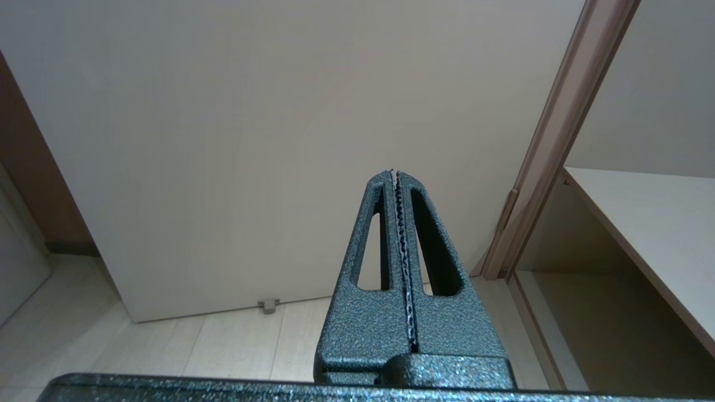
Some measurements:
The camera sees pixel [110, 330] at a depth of 86 cm.
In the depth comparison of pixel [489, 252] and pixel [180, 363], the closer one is pixel [180, 363].
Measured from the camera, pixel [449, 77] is 63 cm away.
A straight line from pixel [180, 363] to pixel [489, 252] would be 80 cm long.
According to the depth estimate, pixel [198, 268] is 81 cm from the camera.
